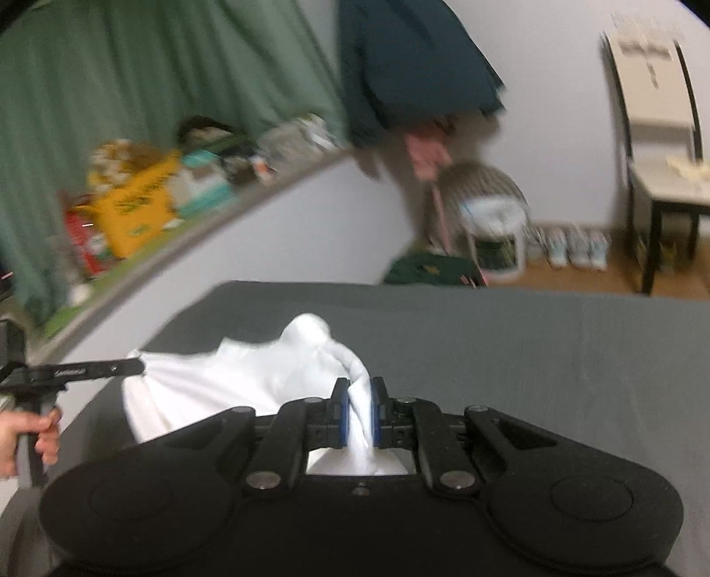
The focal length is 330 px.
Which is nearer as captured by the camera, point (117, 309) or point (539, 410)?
point (539, 410)

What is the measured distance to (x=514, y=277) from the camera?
1137 millimetres

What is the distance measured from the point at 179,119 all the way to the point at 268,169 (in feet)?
1.82

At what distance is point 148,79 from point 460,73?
4.156ft

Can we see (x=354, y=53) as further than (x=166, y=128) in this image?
No

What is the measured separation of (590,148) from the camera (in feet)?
3.22

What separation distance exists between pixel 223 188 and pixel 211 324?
641 millimetres

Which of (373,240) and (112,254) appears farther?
(373,240)

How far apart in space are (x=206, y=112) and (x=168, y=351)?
1.20 meters

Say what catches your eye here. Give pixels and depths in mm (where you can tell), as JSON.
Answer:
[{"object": "white garment", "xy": [213, 391]}, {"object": "grey bed", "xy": [533, 355], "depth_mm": 281}]

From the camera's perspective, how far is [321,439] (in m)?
0.09

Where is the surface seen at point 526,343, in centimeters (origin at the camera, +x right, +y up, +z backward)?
(16.3, -3.5, -29.6)

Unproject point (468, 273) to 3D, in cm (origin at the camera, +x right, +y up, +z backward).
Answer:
(35.8, 11.8, -105.8)

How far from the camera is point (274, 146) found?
110.0 centimetres

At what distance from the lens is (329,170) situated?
3.462ft

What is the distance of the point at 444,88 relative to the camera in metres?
0.85

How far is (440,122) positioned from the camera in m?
1.03

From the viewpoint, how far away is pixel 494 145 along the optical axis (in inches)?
47.67
